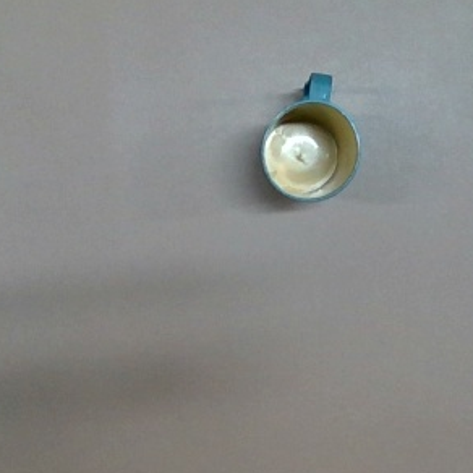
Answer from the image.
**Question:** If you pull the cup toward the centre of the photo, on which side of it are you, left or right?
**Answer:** left

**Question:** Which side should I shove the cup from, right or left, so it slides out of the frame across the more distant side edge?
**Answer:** right

